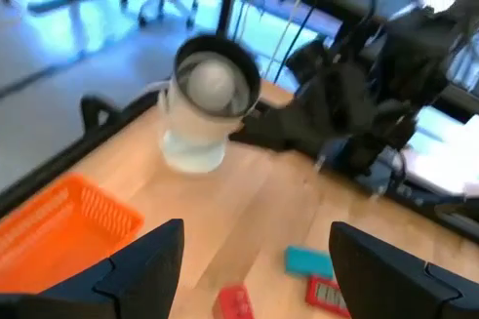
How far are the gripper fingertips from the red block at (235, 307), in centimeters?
That's about 23.1 cm.
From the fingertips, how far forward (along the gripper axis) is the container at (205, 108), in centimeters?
Approximately 29.9 cm.
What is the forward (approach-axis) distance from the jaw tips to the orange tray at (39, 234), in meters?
Roughly 0.218 m ahead of the tips.
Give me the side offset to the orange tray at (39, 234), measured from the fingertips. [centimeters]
22.5 cm left.
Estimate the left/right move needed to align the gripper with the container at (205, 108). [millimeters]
About 37 mm left, I think.
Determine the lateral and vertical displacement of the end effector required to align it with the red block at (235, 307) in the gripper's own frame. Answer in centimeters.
You'd move 0.2 cm left and 17.2 cm down.
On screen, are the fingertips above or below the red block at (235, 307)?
The fingertips appear above the red block at (235, 307) in the photo.
